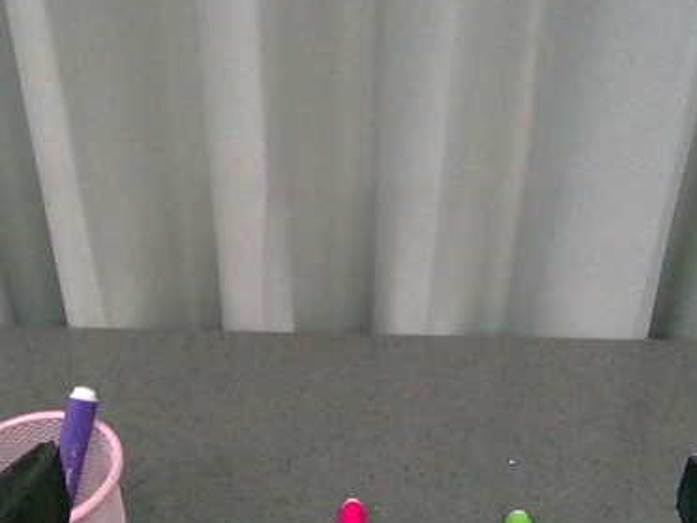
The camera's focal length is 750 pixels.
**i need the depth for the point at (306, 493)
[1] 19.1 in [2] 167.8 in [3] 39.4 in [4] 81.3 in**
1

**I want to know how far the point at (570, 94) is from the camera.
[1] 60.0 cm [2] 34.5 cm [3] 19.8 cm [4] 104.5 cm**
1

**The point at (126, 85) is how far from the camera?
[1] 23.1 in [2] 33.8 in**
1

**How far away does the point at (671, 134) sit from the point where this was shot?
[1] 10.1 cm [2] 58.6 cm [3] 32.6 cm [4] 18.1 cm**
2

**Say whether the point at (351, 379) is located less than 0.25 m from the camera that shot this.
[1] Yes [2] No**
2

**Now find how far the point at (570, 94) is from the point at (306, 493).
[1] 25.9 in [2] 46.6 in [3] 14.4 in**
3

